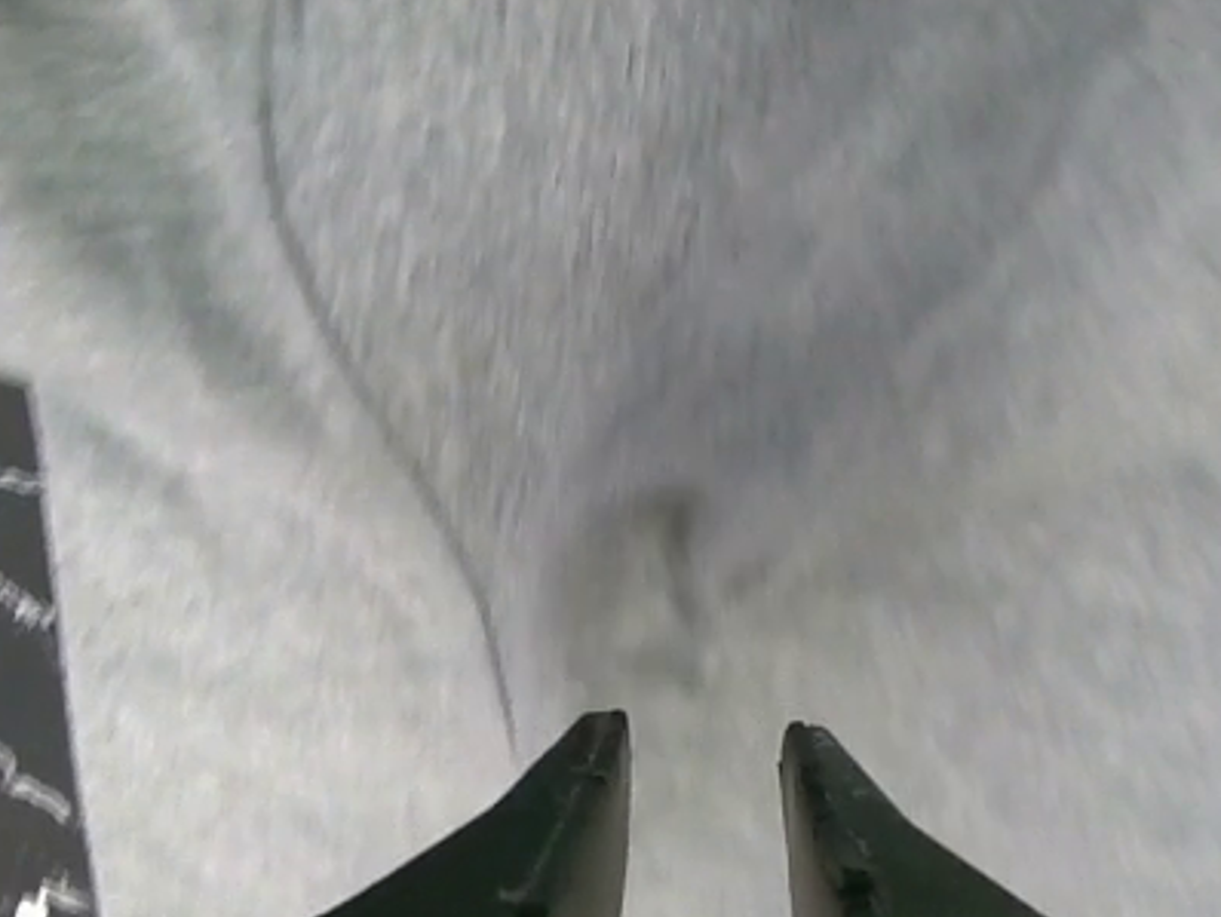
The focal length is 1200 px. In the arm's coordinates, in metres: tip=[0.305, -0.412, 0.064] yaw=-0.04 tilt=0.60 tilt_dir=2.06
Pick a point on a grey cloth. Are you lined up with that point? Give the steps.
Grey cloth: at (1059, 323)
Where the gripper would land if lowered vertically: (791, 635)
Gap right in the image ≈ 0.035 m
Gap up in the image ≈ 0.049 m
Image right, in the arm's axes = (cos(yaw), sin(yaw)) = (cos(-0.04), sin(-0.04)) = (0.999, -0.040)
Image up, in the arm's axes = (-sin(yaw), cos(yaw)) = (0.040, 0.999)
Move = gap right · image right + gap up · image up = 0.035 · (0.999, -0.040) + 0.049 · (0.040, 0.999) = (0.037, 0.048) m
Target = tip + move = (0.305, -0.412) + (0.037, 0.048) = (0.342, -0.364) m
Length of the move = √(0.037² + 0.048²) = 0.061 m
Lined up (within 0.02 m)? 0.061 ≥ 0.02, so no
